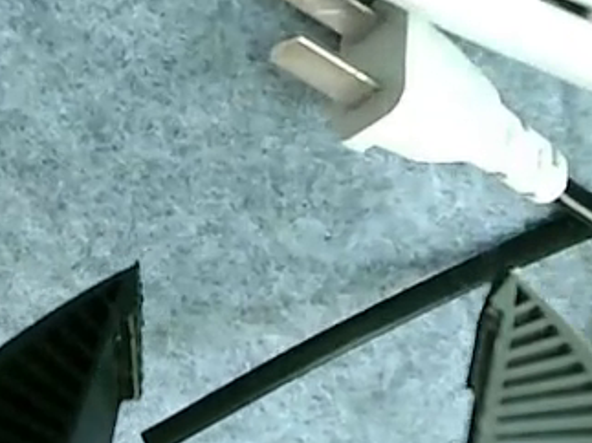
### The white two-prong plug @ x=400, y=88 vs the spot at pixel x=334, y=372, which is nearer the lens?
The white two-prong plug @ x=400, y=88

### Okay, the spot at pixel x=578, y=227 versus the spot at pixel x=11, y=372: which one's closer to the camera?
The spot at pixel x=11, y=372

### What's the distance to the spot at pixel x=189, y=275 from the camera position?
Roughly 155 millimetres

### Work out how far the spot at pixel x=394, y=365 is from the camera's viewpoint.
Roughly 169 millimetres

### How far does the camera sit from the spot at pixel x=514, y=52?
Roughly 104 millimetres

